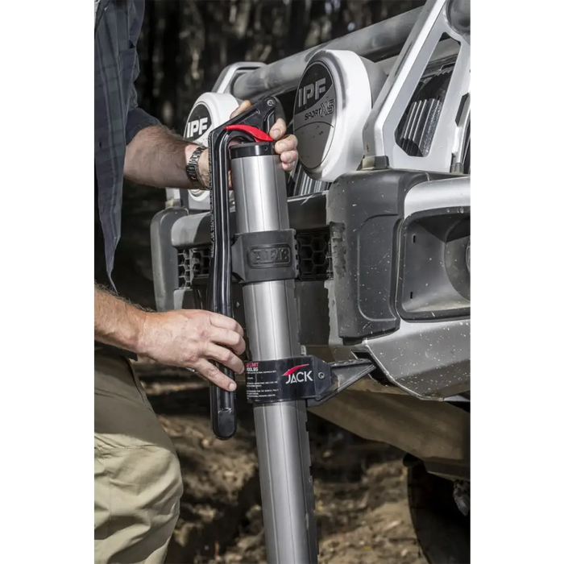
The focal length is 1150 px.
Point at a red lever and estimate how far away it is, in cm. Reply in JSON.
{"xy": [251, 132], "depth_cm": 196.3}
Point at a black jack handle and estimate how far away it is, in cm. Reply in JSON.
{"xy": [222, 237], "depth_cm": 194.9}
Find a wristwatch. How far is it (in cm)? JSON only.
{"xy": [195, 168], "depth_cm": 235.3}
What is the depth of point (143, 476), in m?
2.133
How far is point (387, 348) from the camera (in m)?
2.018
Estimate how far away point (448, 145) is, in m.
2.182
